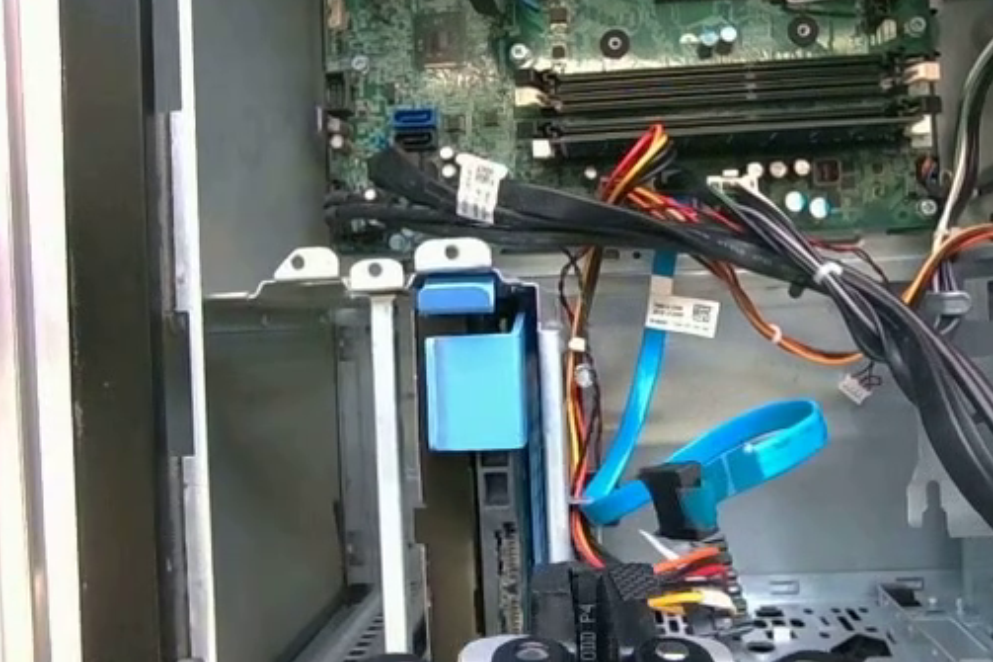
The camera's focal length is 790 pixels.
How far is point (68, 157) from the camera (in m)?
0.167
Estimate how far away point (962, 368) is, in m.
0.227
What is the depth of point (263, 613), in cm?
23.7
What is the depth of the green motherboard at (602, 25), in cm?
31.6
